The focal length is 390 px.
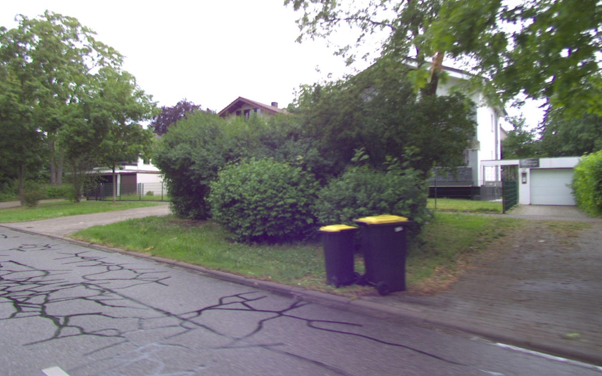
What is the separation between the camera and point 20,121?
22.5 meters

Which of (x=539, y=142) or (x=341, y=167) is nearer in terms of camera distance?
(x=341, y=167)

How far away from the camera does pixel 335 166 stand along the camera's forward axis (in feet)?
31.3

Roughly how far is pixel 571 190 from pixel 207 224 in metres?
21.4

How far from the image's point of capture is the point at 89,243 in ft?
33.7

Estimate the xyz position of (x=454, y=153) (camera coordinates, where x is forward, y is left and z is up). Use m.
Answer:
(10.33, -3.93, 0.88)

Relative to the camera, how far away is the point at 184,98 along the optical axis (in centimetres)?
7028

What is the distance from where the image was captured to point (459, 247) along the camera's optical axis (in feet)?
28.6

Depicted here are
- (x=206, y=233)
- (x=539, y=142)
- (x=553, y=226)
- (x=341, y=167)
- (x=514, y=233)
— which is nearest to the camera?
(x=341, y=167)

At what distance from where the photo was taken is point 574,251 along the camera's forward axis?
8429mm

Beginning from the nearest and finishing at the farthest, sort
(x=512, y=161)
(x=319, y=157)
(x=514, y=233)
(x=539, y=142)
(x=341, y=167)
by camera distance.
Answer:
(x=319, y=157), (x=341, y=167), (x=514, y=233), (x=512, y=161), (x=539, y=142)

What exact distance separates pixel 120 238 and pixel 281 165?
5001mm

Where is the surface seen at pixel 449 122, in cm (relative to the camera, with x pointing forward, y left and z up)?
(1159, -428, 185)

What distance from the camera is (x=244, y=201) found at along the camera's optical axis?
8920 millimetres

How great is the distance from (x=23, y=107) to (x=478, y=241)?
25718 mm

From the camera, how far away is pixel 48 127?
929 inches

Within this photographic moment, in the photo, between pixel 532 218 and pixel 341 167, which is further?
pixel 532 218

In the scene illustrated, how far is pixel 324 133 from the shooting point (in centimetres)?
1016

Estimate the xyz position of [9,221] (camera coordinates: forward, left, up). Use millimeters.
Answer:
(17480, 13907, -1543)

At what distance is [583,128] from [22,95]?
5213cm

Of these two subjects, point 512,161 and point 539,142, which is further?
point 539,142

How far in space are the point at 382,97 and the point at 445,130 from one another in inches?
95.3

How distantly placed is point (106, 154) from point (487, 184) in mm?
25643
